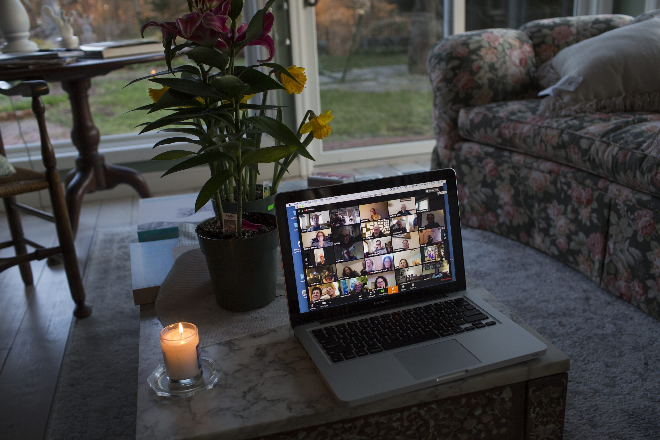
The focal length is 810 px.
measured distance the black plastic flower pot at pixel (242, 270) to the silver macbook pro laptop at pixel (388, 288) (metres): 0.23
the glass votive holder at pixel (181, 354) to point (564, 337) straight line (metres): 1.01
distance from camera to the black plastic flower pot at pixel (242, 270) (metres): 1.26
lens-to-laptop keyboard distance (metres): 1.19
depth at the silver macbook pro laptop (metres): 1.26
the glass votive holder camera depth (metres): 1.10
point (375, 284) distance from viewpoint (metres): 1.26
